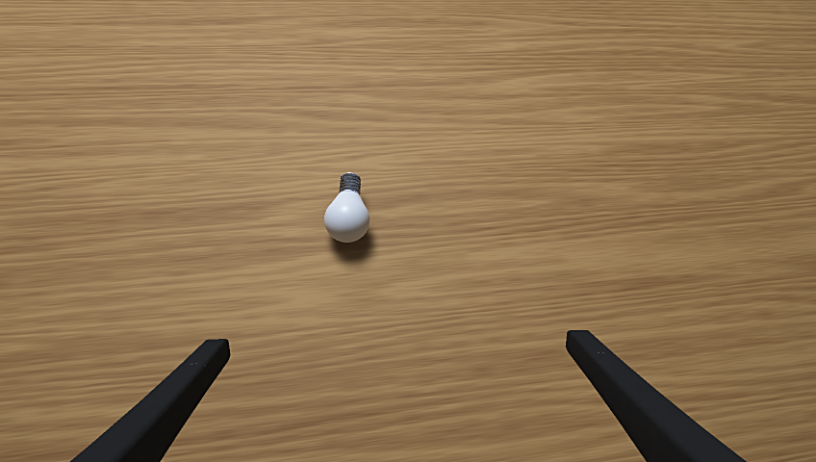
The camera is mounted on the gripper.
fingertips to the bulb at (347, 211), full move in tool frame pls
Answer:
Left: 3.0 centimetres, up: 1.9 centimetres, forward: 11.8 centimetres
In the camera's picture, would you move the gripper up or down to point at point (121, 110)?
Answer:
Up
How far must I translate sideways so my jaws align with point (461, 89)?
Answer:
Right: 5.3 centimetres
